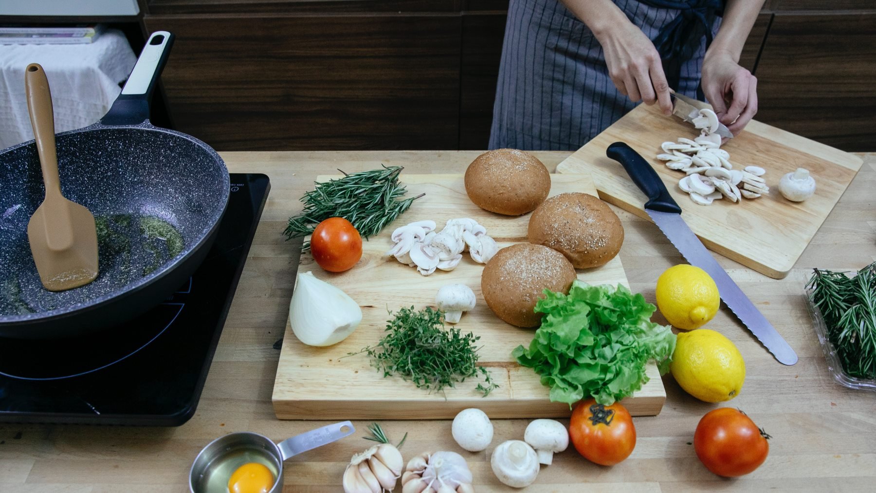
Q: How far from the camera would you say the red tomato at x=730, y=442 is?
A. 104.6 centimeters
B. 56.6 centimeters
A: B
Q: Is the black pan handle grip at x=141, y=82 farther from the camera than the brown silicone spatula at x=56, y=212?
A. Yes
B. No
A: A
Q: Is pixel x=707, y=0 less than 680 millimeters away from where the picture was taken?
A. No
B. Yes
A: A
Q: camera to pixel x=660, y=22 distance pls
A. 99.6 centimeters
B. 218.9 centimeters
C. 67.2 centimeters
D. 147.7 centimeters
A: A
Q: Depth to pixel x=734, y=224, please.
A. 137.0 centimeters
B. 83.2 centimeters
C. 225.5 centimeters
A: B
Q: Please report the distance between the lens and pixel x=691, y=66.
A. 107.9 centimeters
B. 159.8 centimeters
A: A
